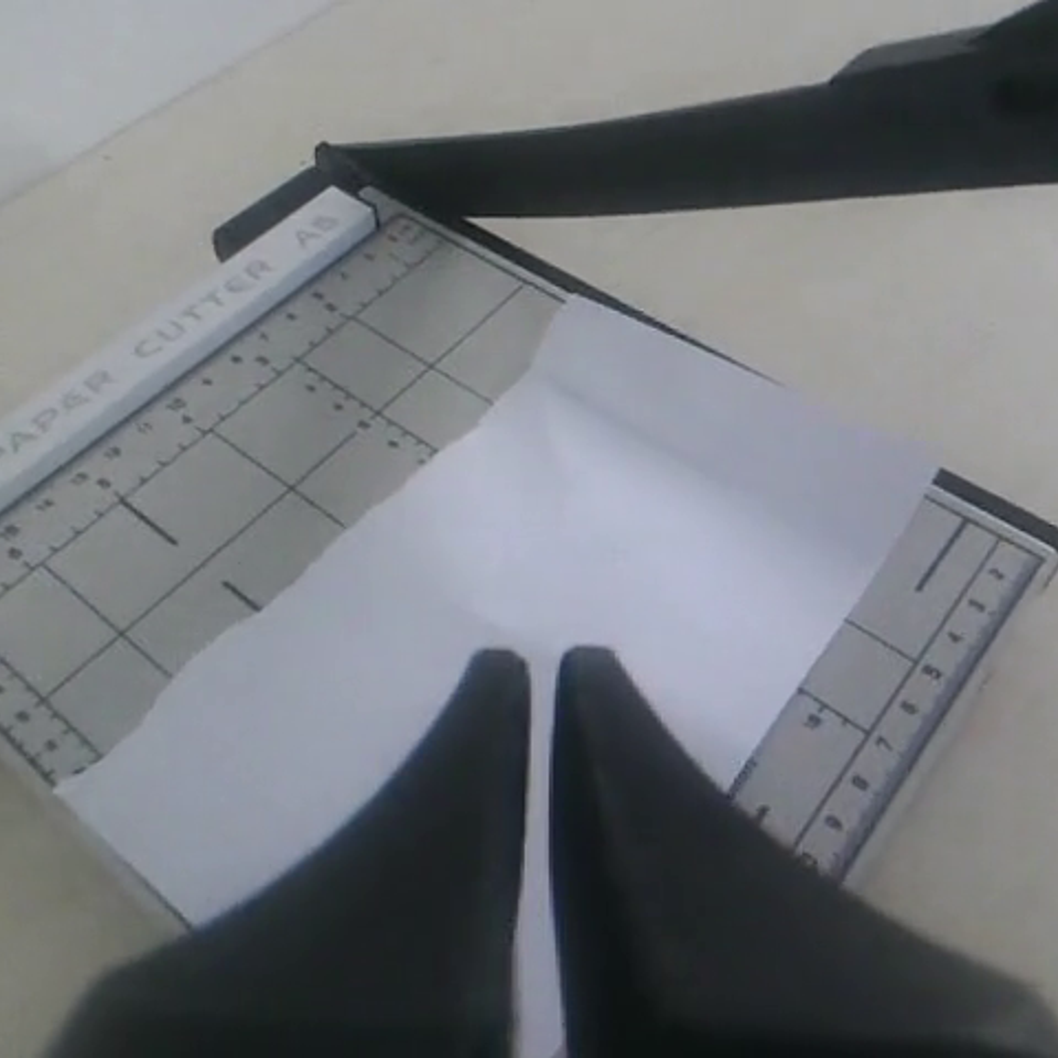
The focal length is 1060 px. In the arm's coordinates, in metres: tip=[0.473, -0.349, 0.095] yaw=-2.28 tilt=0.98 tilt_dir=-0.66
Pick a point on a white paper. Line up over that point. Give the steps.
White paper: pixel (651, 501)
Where the gripper would land: (557, 928)
Offset right in the picture: about 0.024 m
Offset up in the picture: about 0.095 m
Picture right, in the arm's axes = (cos(yaw), sin(yaw)) = (cos(-2.28), sin(-2.28)) = (-0.651, -0.759)
Picture up, in the arm's axes = (-sin(yaw), cos(yaw)) = (0.759, -0.651)
Move = offset right * picture right + offset up * picture up = 0.024 * (-0.651, -0.759) + 0.095 * (0.759, -0.651) = (0.056, -0.080) m
Goal = tip + move = (0.473, -0.349) + (0.056, -0.080) = (0.529, -0.429) m
Distance to move = sqrt(0.056^2 + (-0.080)^2) = 0.098 m
Lined up before the move (within 0.02 m)? 0.098 >= 0.02, so no
